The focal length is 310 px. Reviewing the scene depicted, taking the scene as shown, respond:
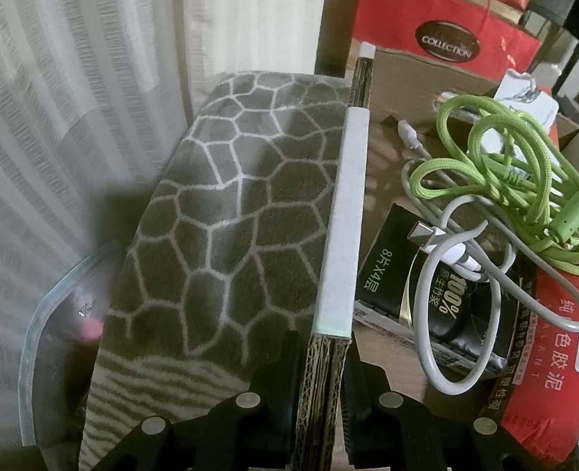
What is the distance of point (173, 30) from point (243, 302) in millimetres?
227

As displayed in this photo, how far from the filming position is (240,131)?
19.9cm

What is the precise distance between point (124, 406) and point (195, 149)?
15.5cm

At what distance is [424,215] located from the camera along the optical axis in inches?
5.41

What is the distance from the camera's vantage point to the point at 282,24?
31.2 cm

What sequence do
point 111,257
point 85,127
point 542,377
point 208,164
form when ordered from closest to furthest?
point 542,377, point 208,164, point 85,127, point 111,257

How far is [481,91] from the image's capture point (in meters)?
0.158

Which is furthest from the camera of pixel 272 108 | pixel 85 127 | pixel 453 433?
pixel 85 127

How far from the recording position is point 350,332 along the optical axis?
0.071 m

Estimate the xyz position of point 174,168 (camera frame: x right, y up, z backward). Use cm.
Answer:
(-7.3, 4.3, -18.3)

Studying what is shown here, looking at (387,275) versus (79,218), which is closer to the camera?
(387,275)

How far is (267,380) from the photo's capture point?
8.1 cm

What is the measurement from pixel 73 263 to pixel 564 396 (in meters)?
0.446

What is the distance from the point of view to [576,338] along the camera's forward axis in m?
0.078

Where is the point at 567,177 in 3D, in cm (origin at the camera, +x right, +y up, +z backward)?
(13.3, 3.3, -10.2)

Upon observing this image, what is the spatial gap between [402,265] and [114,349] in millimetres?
137

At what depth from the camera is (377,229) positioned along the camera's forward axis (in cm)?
15.8

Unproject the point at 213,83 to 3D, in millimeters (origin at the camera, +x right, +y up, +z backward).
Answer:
(-69, 136, -245)

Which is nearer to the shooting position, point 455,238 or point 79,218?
point 455,238

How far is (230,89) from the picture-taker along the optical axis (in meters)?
0.226

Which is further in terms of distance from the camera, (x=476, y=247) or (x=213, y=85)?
(x=213, y=85)

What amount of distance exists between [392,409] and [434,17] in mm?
542

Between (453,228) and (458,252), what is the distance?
0.019 metres
